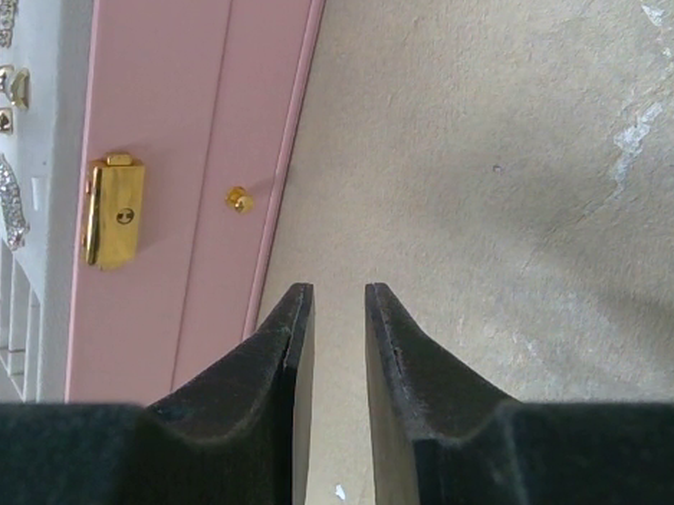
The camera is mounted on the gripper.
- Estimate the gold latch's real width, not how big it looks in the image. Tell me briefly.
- Somewhere near 1.5 cm.
